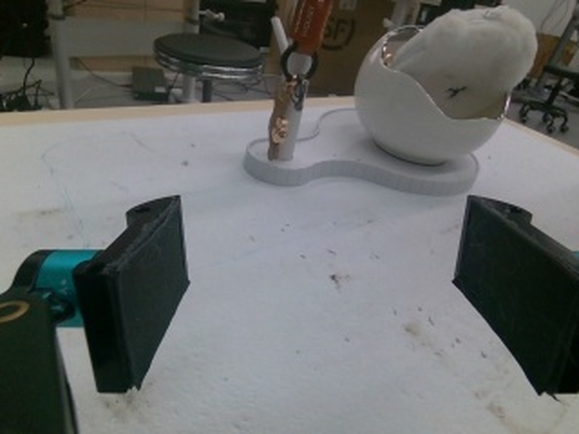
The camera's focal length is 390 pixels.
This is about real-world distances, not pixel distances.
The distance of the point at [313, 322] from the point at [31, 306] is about 15.7 centimetres.
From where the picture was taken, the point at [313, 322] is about 20.5 centimetres away.
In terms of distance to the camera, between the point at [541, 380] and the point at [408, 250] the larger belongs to the point at [408, 250].
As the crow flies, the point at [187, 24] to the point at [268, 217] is 187.5 centimetres.
